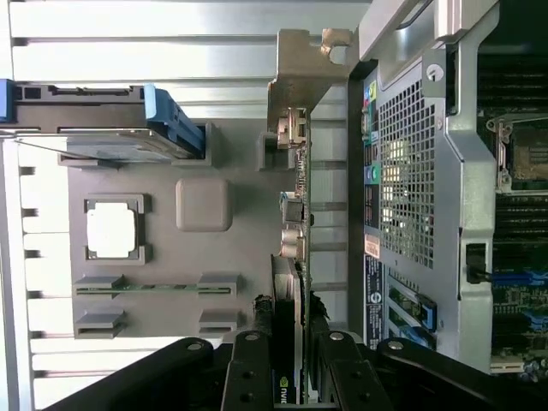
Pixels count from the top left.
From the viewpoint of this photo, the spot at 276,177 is 32.1 cm away.
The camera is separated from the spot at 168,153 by 24.8 cm.
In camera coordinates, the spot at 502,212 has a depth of 31.3 cm.
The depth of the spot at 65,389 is 33.3 cm.
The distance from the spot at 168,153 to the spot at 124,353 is 21.3 cm.
